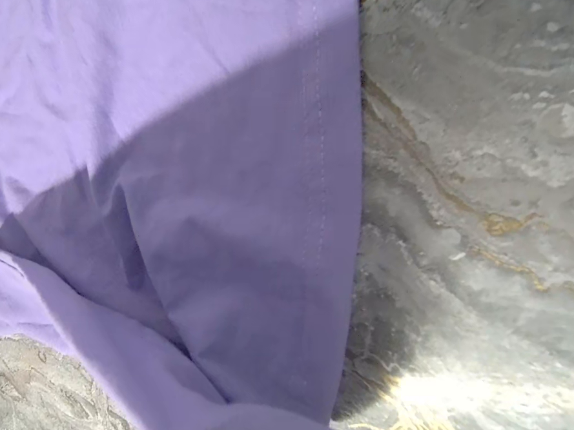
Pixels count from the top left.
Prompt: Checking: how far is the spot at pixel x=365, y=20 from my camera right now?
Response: About 16.5 centimeters from the camera.

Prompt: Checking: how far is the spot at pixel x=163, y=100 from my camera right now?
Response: About 19.6 centimeters from the camera.

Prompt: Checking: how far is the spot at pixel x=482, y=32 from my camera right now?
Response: About 15.1 centimeters from the camera.

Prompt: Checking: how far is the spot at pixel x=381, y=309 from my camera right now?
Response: About 18.5 centimeters from the camera.

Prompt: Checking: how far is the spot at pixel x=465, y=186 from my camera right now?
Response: About 16.2 centimeters from the camera.

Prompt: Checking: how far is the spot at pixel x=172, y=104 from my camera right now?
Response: About 19.5 centimeters from the camera.

